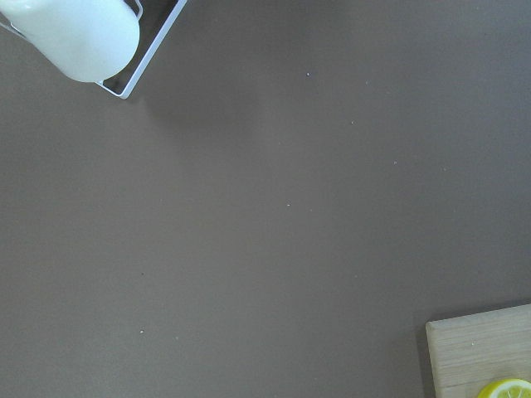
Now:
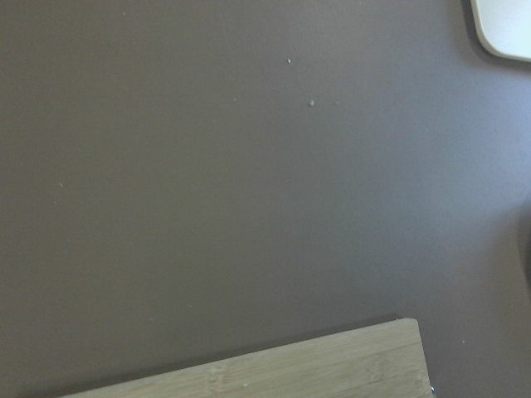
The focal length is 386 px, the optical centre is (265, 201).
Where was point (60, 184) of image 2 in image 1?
[443, 169]
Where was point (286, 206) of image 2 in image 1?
out of view
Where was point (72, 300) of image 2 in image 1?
[458, 252]
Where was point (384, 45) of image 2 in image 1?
out of view
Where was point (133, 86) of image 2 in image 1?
[489, 78]
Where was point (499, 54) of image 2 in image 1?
out of view
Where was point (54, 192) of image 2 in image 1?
[439, 175]
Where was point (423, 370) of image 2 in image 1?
out of view
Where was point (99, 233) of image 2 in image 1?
[472, 204]
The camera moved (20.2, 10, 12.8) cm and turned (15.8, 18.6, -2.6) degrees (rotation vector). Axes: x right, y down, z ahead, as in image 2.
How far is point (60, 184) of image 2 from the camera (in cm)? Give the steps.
Same point in image 1: (443, 169)
Lens distortion: small
Without the rotation = (443, 169) rotated by (-15.8, -18.6, 2.6) degrees = (307, 280)
Disparity in x = 307 - 60 = 247 px
Pixels from centre = 307 - 265 = 42 px
Depth = (focal length · move right - pixels from centre · move ahead) / disparity = (386 · 20.2 - 42 · 12.8) / 247 = (7797.2 - 537.6) / 247 = 7259.6 / 247 = 29.4 cm
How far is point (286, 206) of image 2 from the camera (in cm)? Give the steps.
Same point in image 1: out of view, so can't triangulate
Estimated depth ≈ 35.2 cm
